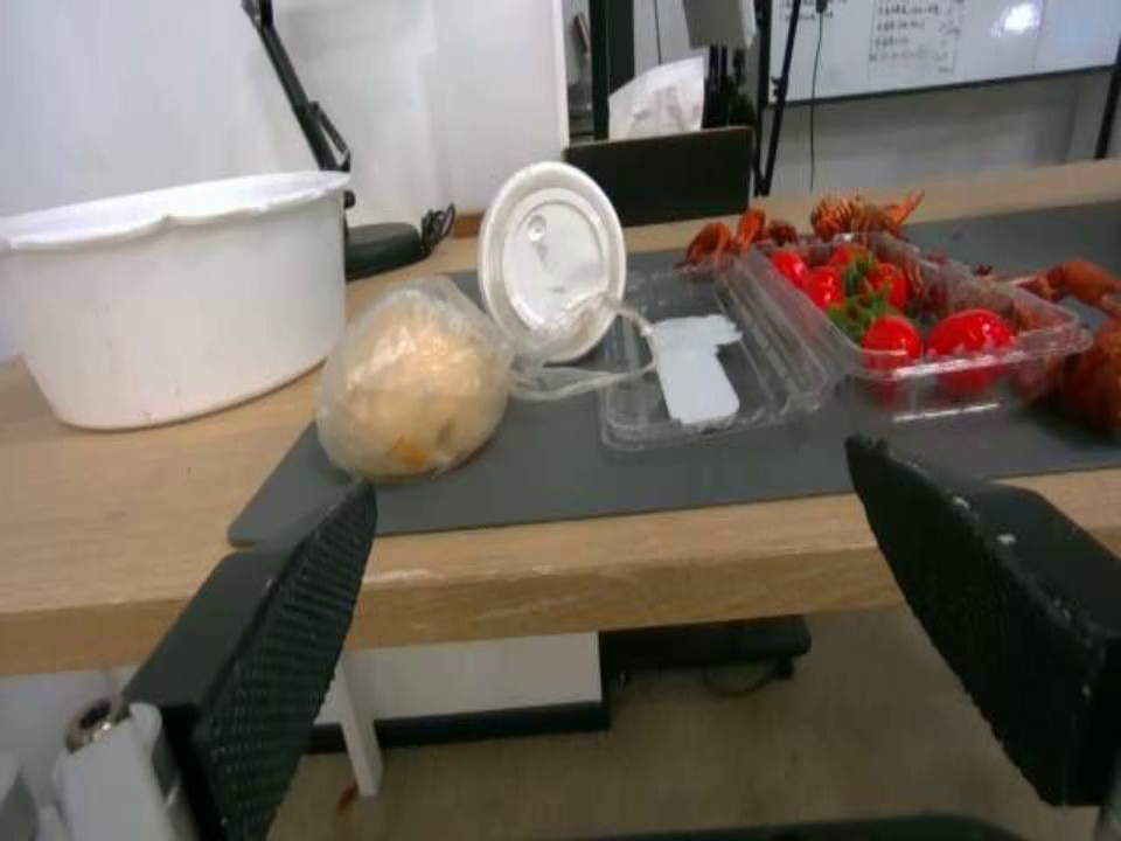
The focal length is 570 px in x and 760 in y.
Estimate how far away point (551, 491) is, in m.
0.24
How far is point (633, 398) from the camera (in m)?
0.29
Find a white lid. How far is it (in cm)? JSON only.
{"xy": [550, 237], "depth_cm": 33.3}
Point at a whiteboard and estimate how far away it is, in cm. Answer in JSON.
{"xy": [882, 44], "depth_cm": 228.9}
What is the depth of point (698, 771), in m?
1.00
